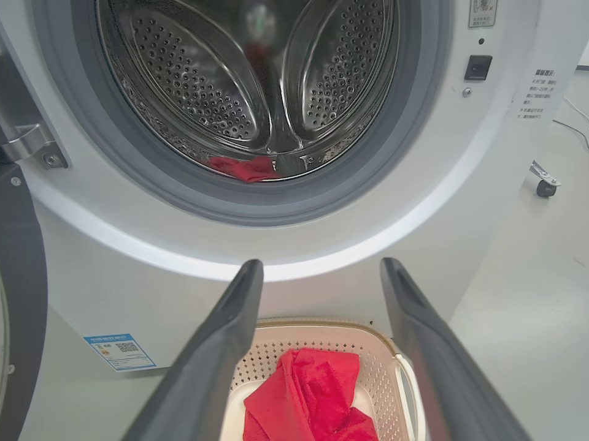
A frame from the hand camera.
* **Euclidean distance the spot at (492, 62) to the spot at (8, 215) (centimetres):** 38.6
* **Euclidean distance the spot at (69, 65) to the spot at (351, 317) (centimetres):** 35.2
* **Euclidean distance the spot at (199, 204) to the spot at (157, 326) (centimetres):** 19.1
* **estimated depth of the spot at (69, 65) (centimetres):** 22.2
